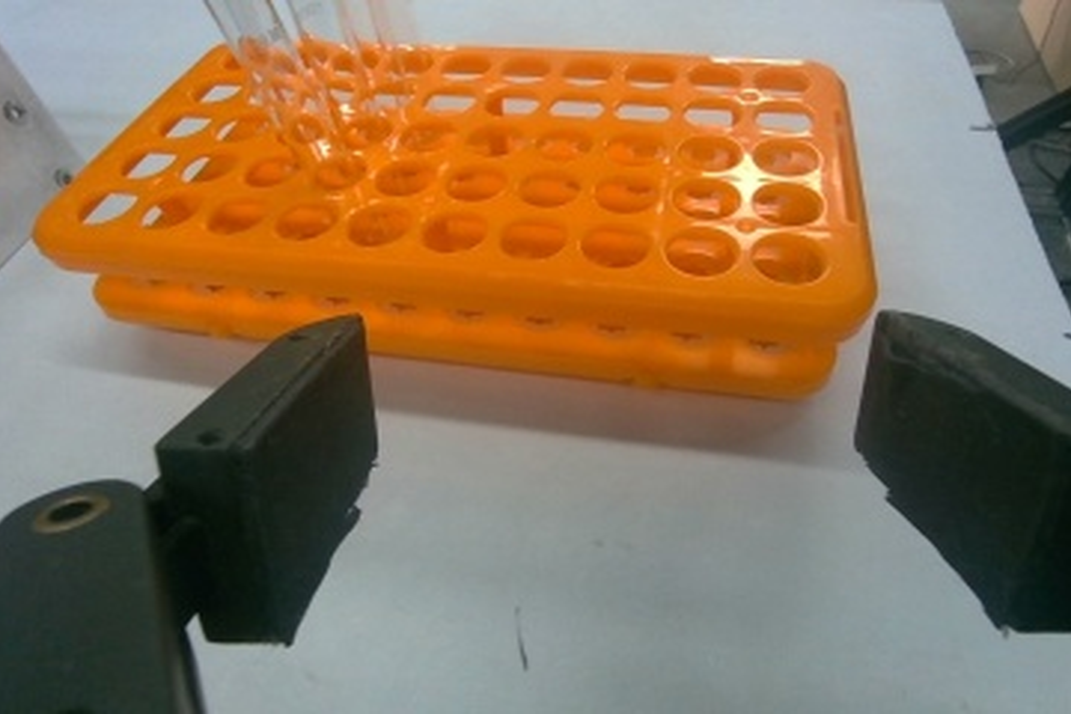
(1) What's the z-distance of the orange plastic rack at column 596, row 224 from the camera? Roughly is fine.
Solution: 18 centimeters
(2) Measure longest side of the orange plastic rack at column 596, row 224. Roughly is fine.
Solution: 24 centimeters
